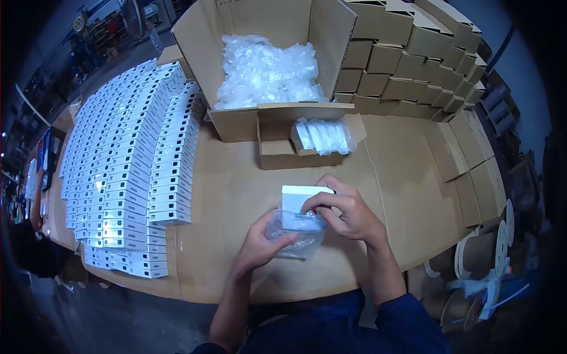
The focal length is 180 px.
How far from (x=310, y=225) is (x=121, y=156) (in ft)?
1.515

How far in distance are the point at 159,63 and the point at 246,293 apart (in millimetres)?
708

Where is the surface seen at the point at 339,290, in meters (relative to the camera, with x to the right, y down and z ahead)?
(0.158, 0.296, 0.391)

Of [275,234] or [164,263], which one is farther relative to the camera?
[164,263]

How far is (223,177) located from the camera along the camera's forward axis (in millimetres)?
477

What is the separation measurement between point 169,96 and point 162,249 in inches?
18.36

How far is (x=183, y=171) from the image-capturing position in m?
0.431

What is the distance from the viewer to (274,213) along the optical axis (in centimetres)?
32.0

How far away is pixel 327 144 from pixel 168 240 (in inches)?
19.69

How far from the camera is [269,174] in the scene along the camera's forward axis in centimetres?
48.8

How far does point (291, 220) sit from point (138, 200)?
35.5cm

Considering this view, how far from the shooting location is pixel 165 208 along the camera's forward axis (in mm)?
368

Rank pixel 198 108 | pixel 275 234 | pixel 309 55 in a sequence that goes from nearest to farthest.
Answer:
pixel 275 234, pixel 309 55, pixel 198 108

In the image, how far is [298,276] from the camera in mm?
401

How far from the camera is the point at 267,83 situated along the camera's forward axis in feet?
1.559

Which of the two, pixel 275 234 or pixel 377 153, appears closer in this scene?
pixel 275 234

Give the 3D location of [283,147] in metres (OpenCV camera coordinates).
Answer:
(0.011, -0.085, 0.511)

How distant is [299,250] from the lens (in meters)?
0.342

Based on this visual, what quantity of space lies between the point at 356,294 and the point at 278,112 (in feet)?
1.852

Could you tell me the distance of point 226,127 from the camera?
453 mm

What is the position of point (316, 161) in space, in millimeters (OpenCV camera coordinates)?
(101, -42, 485)

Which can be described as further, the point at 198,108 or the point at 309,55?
the point at 198,108

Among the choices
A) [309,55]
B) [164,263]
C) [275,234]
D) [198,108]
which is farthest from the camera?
[198,108]
